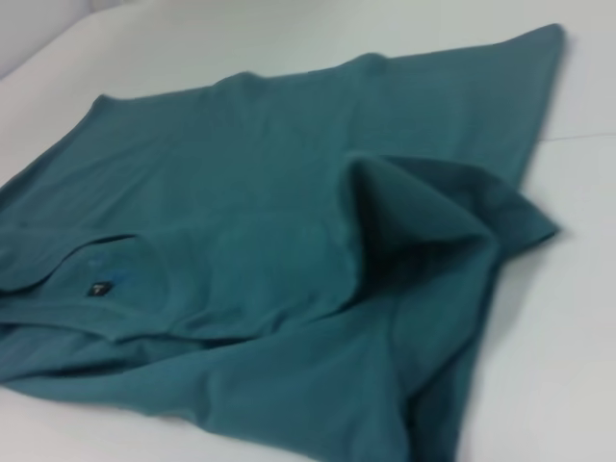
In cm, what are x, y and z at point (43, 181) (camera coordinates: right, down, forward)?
(-28.1, -5.4, 61.5)

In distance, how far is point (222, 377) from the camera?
0.298 metres

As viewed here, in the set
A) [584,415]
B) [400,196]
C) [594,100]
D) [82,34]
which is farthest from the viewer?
[82,34]

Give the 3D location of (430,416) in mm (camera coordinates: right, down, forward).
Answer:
(51, 80, 257)

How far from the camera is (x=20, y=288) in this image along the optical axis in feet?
1.516

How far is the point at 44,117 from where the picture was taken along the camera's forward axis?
2.573 feet

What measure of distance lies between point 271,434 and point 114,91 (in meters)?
0.617

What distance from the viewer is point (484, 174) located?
326 mm

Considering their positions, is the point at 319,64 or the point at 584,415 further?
the point at 319,64

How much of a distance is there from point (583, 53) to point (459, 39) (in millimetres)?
121

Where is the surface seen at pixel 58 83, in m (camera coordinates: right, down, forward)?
(-0.383, -0.226, 0.885)

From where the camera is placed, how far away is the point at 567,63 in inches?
17.46

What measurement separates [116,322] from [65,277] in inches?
3.81

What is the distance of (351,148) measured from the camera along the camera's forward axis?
45.4 cm

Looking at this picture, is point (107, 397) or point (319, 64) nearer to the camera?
point (107, 397)

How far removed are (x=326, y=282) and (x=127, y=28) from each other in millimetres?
816

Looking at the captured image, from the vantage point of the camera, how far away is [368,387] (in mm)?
266

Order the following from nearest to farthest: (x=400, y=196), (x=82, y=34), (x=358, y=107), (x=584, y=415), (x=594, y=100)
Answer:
(x=584, y=415)
(x=400, y=196)
(x=594, y=100)
(x=358, y=107)
(x=82, y=34)

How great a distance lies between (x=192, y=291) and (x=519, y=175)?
0.721 feet

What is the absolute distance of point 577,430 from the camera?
234 mm

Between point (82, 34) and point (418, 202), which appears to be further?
point (82, 34)

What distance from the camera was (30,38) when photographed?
41.85 inches

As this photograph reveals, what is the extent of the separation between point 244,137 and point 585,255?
1.061ft
